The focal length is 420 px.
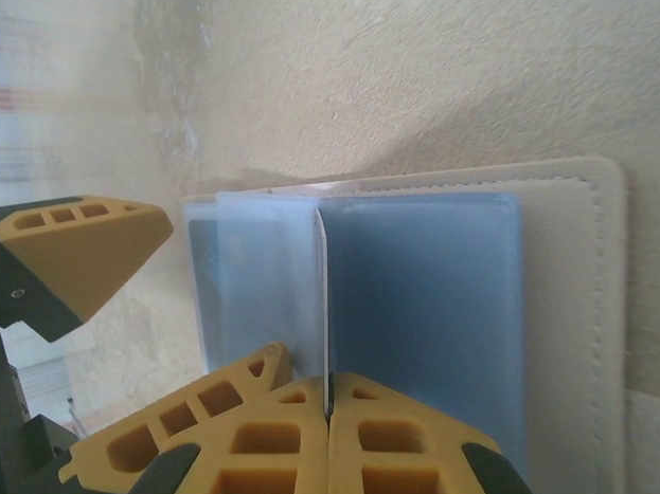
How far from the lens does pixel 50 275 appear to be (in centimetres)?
17.3

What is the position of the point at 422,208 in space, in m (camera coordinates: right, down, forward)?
(0.021, -0.009, 0.094)

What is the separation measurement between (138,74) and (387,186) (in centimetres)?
17.8

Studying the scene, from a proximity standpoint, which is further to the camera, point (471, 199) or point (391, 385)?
point (391, 385)

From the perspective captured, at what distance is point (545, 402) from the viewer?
85 millimetres

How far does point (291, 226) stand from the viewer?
12.6 cm

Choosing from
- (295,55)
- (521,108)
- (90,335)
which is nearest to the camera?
(521,108)

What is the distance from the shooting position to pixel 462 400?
9.3 cm

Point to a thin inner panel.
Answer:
[324, 292]

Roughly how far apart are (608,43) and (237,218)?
0.368 ft

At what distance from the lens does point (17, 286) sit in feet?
0.547

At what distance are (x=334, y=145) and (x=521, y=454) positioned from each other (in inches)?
3.49

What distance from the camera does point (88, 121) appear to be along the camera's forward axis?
30.4cm

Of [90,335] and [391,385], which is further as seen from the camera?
[90,335]

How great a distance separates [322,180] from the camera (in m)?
0.125

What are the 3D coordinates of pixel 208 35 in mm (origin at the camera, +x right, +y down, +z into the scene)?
(-47, -82, 160)

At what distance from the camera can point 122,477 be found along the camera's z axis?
0.301 ft
